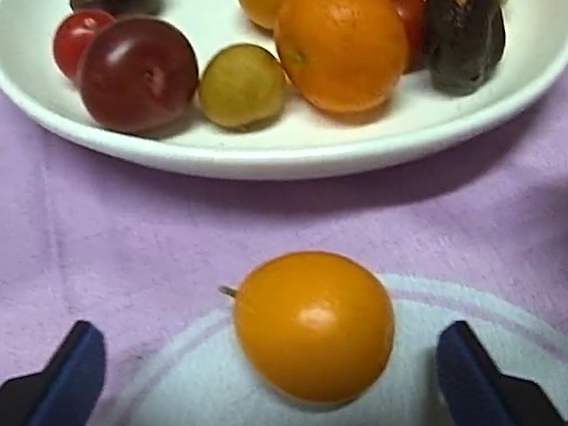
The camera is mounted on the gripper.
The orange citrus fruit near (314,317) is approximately 3.6 cm in width.
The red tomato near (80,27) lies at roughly 17.5 cm from the camera.
